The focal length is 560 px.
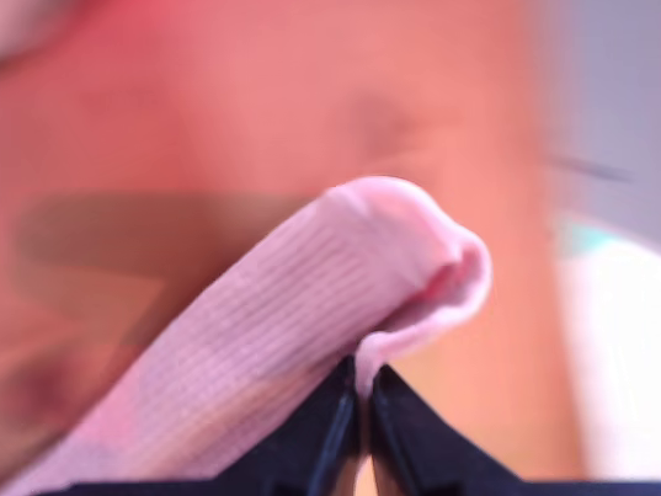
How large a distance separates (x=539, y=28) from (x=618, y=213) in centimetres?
5.7

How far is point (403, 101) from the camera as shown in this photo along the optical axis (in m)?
0.14

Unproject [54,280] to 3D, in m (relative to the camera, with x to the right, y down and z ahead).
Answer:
(-0.064, 0.007, 0.131)

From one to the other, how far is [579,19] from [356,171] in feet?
0.23

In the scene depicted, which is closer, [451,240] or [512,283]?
[451,240]

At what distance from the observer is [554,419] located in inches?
6.80

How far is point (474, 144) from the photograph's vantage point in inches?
5.69

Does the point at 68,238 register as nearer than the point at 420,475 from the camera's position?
No

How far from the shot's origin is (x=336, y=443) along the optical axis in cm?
9.3

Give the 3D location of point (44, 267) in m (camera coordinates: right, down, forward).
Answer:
(-0.066, 0.005, 0.130)

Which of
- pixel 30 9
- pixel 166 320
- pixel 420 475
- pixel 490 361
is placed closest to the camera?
pixel 420 475

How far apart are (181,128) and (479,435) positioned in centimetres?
12.2

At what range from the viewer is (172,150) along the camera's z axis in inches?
5.12

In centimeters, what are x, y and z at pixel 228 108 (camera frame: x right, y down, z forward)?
(-2.4, -3.2, 13.0)

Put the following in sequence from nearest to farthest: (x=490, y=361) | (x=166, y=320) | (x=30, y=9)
(x=30, y=9)
(x=166, y=320)
(x=490, y=361)

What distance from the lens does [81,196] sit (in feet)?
0.42

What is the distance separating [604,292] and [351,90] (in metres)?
0.10

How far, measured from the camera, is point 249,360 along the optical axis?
128 mm

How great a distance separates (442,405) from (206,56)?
114 mm

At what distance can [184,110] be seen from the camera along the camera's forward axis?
5.06 inches

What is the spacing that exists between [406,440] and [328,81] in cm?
8.4

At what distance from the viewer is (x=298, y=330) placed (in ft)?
0.42
